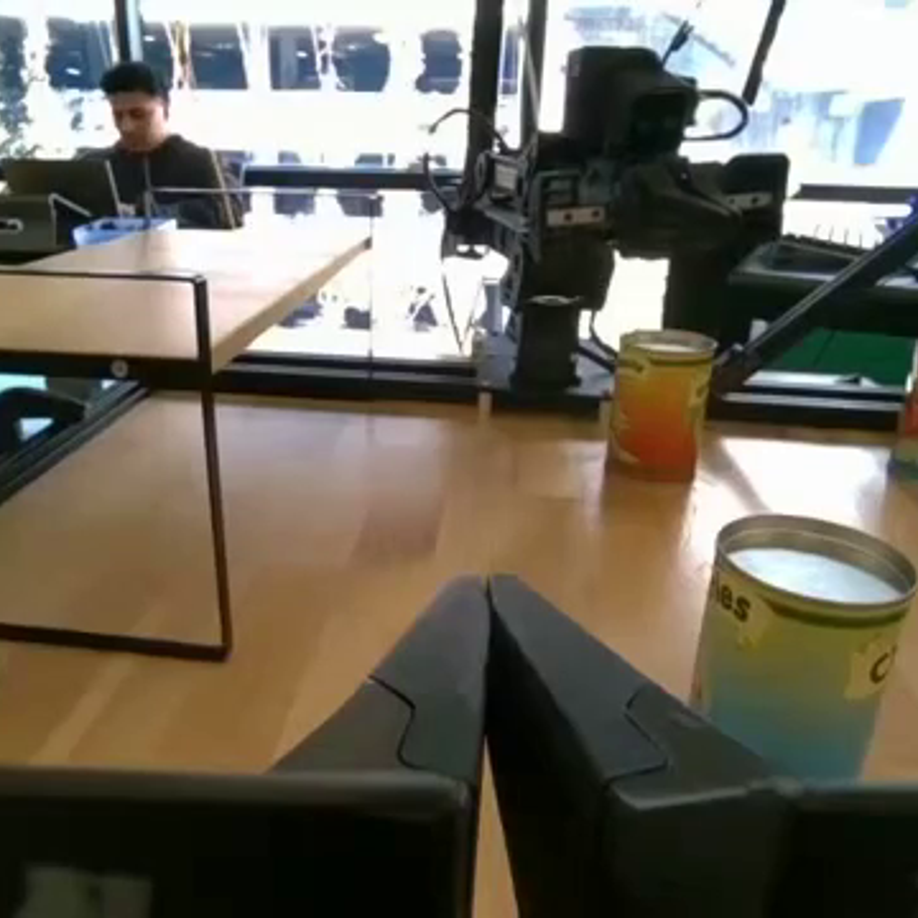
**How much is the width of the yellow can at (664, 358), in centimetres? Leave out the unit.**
6.2

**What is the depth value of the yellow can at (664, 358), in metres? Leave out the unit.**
0.565

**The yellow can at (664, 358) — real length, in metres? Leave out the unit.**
0.106

